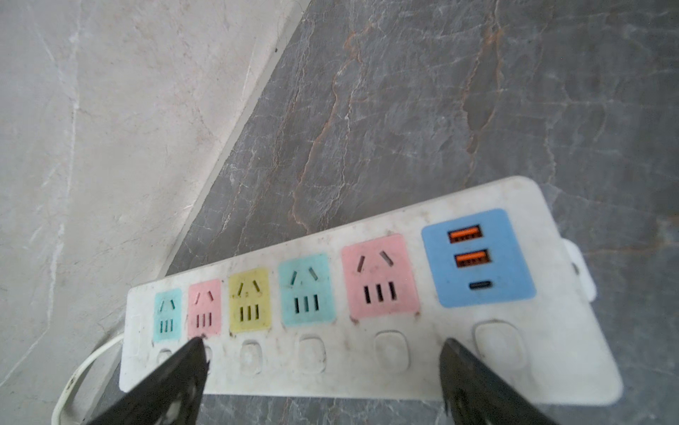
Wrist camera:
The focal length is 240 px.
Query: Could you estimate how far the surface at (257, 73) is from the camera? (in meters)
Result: Approx. 0.246 meters
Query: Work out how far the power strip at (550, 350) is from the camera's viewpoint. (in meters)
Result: Approx. 0.080 meters
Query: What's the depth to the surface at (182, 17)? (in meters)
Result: Approx. 0.191 meters
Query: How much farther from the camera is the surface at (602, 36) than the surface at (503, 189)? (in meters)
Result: Approx. 0.024 meters
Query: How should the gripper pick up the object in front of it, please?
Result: Gently by its long sides, minding the cord.
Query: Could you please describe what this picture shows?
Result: A white power strip with colourful socket panels lies on a dark grey, marble-patterned surface beside a lighter one, with the two dark tips of a gripper at the bottom edge.
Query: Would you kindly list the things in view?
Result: There is a power strip with a white cord, a dark veined surface, a lighter veined surface and two dark gripper fingers.
